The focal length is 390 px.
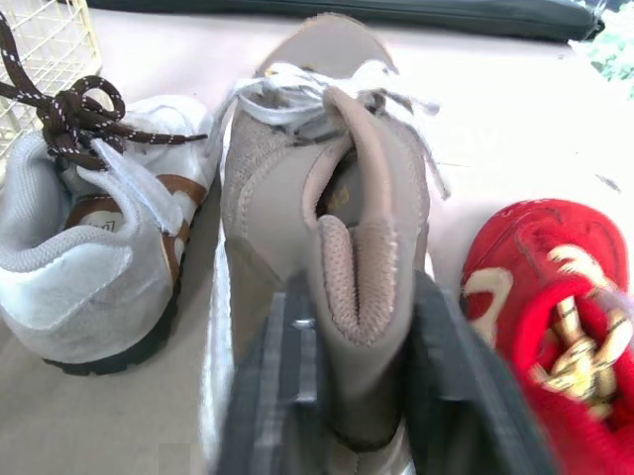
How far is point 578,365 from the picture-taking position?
0.134 meters

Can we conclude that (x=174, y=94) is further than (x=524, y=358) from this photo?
Yes

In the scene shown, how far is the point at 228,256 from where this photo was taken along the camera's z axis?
0.390ft

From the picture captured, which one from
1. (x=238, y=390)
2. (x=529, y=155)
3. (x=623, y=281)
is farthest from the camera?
(x=529, y=155)

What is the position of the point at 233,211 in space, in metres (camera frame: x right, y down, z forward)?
(-0.025, -0.008, 0.116)

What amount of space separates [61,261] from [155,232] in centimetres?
3.5

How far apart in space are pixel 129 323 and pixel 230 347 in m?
0.055

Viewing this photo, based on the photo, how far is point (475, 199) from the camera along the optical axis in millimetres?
218

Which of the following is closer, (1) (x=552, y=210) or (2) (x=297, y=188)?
(2) (x=297, y=188)

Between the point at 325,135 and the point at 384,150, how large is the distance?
3.1cm

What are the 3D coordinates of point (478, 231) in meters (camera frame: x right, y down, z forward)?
(0.084, -0.004, 0.200)

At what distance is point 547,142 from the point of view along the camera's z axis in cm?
26.4

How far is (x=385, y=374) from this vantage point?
2.61 inches

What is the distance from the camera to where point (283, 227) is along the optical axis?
0.098 meters

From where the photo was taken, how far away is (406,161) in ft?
0.327

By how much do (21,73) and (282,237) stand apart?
0.401 ft

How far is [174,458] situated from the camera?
13.0 cm
